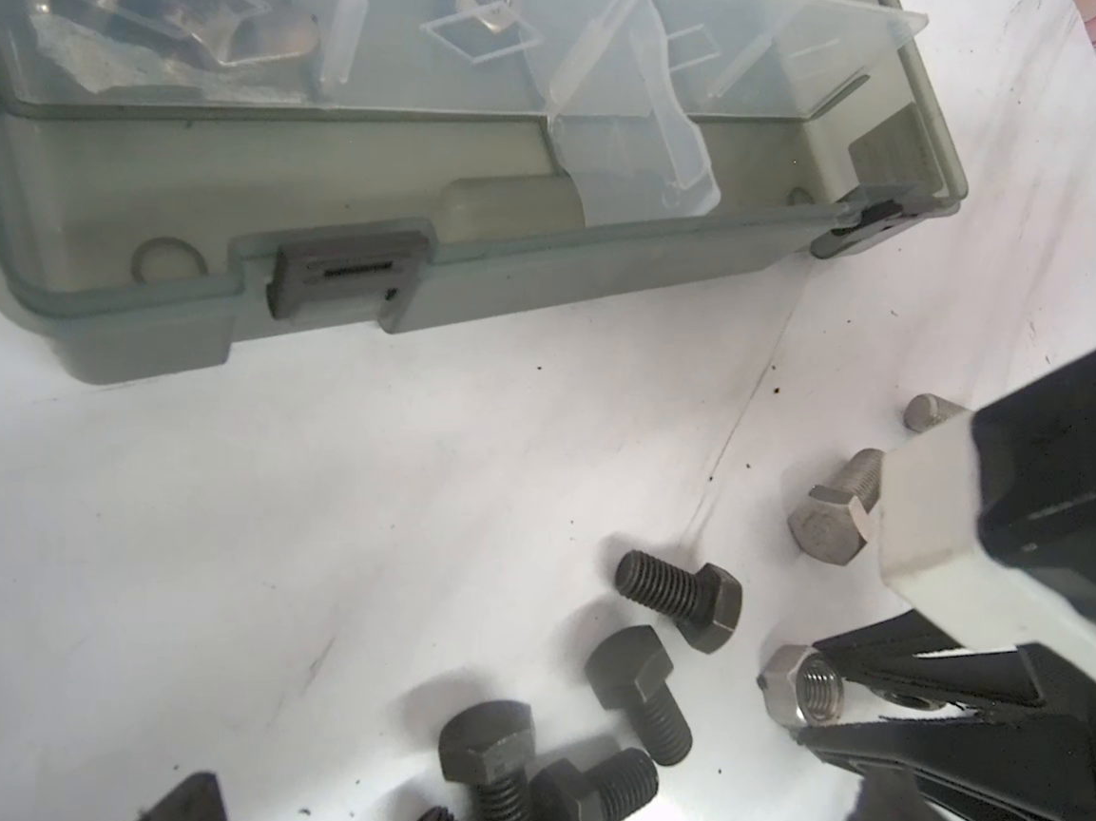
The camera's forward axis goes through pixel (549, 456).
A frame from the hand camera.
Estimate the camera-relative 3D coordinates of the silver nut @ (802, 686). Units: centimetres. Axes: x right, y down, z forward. (8.3, 7.2, 20.5)
